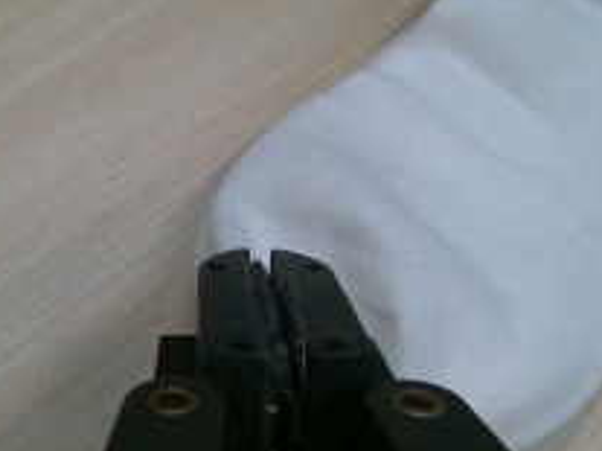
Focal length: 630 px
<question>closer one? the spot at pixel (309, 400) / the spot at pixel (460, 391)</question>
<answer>The spot at pixel (309, 400).</answer>
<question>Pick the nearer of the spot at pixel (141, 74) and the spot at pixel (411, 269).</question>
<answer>The spot at pixel (411, 269).</answer>
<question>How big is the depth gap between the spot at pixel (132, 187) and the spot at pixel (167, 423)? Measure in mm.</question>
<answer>71mm.</answer>
